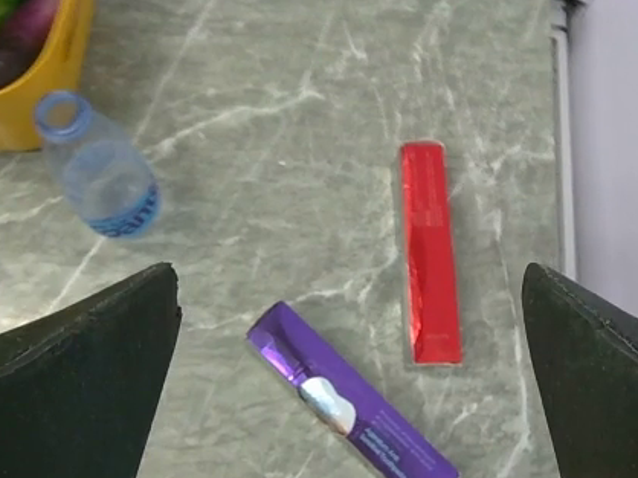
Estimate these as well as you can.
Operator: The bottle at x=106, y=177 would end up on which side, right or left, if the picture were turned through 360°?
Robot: left
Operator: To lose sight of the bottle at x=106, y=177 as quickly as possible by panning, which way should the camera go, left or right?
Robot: right
